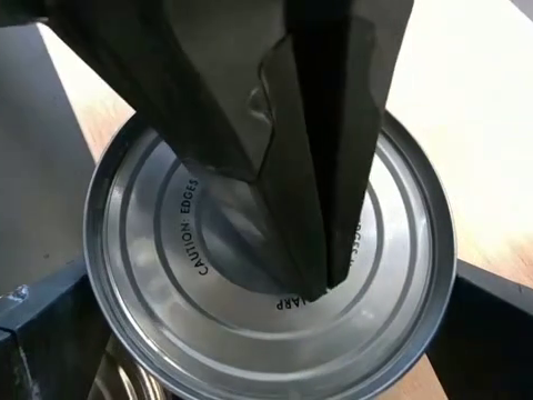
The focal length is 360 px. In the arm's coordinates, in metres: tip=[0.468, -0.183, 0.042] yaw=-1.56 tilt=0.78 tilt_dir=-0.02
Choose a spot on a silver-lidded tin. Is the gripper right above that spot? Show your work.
Silver-lidded tin: at (269, 262)
Where the gripper would land: (268, 262)
Error right in the picture ~ -0.004 m
Error up in the picture ~ -0.009 m
Picture right, in the arm's axes = (cos(yaw), sin(yaw)) = (cos(-1.56), sin(-1.56)) = (0.011, -1.000)
Picture up, in the arm's axes = (-sin(yaw), cos(yaw)) = (1.000, 0.011)
Move = error right * picture right + error up * picture up = -0.004 * (0.011, -1.000) + (-0.009) * (1.000, 0.011) = (-0.009, 0.004) m
New position = tip + move = (0.468, -0.183) + (-0.009, 0.004) = (0.459, -0.179) m
Distance to move = sqrt((-0.009)**2 + 0.004**2) = 0.010 m
Lined up (within 0.02 m)? 0.010 < 0.02, so yes
